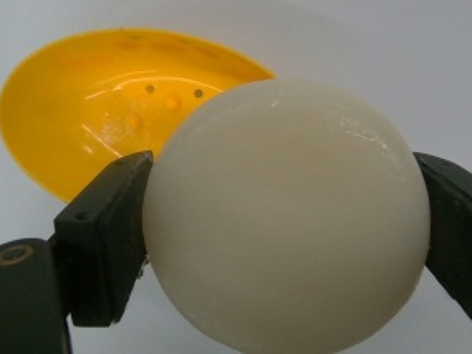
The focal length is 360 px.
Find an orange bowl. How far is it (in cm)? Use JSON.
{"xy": [88, 123], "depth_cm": 17.2}
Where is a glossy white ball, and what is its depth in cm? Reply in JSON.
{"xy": [284, 215], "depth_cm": 7.9}
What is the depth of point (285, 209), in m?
0.08
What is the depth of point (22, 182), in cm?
21.3
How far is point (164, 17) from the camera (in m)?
0.19
